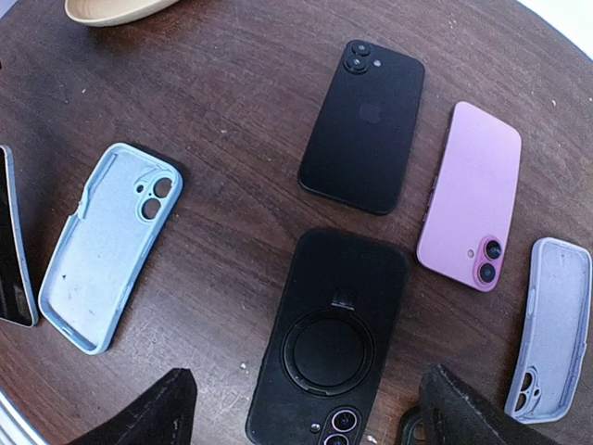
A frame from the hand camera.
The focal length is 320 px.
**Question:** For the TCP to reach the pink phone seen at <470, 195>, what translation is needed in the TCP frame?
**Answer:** 12.3cm right; 2.0cm up; 13.7cm forward

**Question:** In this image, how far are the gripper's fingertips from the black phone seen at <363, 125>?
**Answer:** About 18.3cm

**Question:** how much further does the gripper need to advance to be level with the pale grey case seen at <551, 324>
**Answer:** About 7.7cm

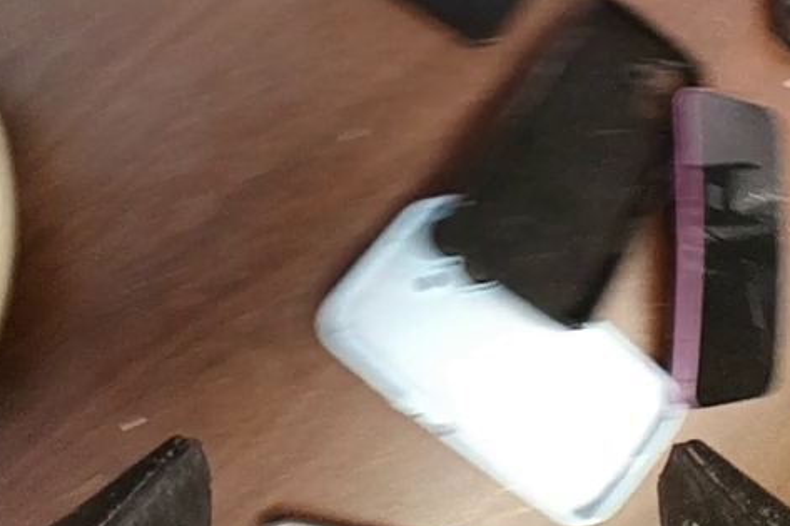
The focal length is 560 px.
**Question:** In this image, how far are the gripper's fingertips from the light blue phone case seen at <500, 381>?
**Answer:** About 13.6cm

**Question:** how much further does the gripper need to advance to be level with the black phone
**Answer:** About 16.5cm

